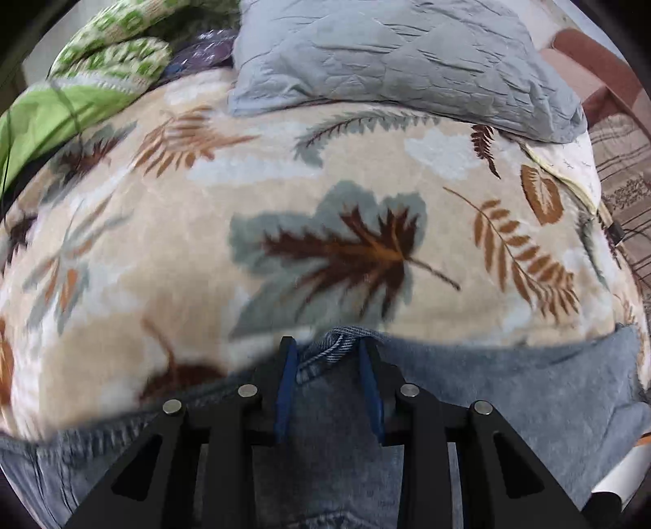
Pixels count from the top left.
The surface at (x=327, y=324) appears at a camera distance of 13.5 cm.
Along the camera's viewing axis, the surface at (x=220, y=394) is 10.9 cm out.
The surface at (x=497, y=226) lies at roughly 19.3 cm from the camera.
